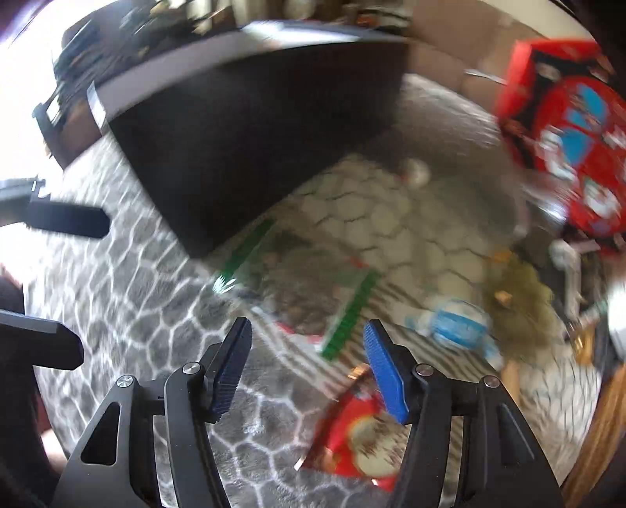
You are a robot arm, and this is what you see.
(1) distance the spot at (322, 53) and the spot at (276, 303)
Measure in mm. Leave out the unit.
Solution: 174
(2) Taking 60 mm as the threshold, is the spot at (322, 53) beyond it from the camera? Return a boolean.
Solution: true
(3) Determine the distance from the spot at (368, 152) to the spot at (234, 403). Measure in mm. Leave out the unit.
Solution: 271
